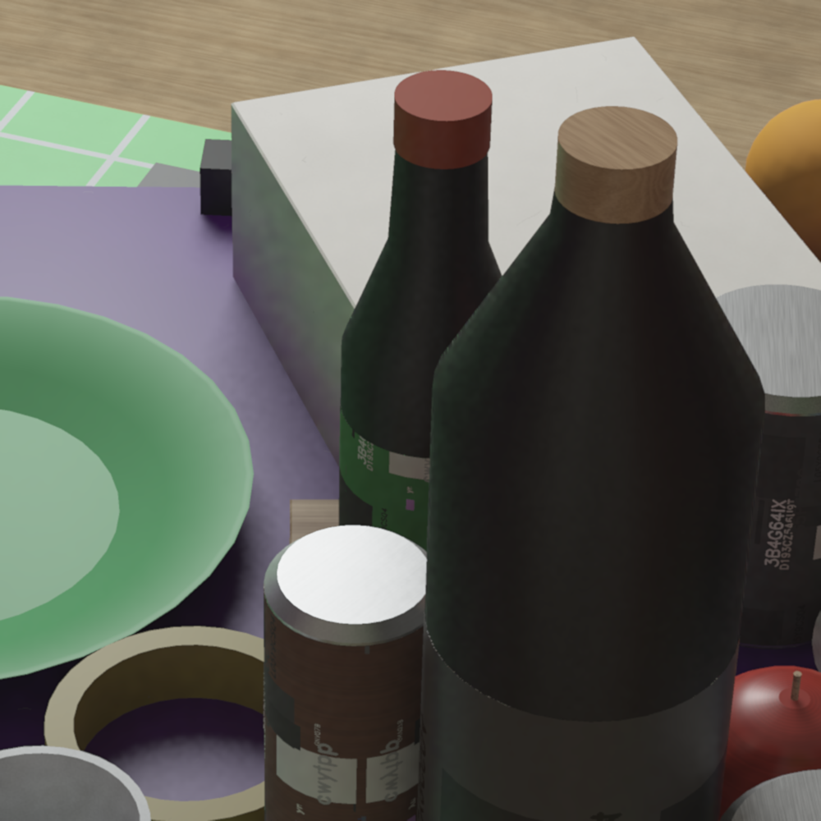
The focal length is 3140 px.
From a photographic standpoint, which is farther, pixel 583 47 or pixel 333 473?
pixel 583 47

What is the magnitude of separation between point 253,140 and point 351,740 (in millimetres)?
351

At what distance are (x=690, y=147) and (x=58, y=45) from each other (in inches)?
58.09

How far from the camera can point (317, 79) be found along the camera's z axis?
2582 mm

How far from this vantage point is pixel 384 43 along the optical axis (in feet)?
8.631

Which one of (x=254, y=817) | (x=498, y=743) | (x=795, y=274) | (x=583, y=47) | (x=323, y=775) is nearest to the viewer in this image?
(x=498, y=743)

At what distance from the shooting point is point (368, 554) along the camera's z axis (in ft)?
3.042

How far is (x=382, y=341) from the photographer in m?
0.984

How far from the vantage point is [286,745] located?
0.936 metres

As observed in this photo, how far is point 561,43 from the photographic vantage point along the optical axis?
263.9 centimetres

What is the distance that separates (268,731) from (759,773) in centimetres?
15.4

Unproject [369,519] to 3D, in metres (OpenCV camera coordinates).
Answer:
(-0.013, 0.035, 1.021)

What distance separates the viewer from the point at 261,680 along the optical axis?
3.477 ft

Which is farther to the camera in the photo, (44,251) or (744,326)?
(44,251)

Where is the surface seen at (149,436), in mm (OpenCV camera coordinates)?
(-98, 10, 1175)

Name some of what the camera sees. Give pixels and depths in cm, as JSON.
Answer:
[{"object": "bottle", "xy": [589, 511], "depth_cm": 79.8}]

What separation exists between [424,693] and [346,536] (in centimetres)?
7.1

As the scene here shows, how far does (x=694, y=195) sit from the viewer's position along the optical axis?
1.183 meters
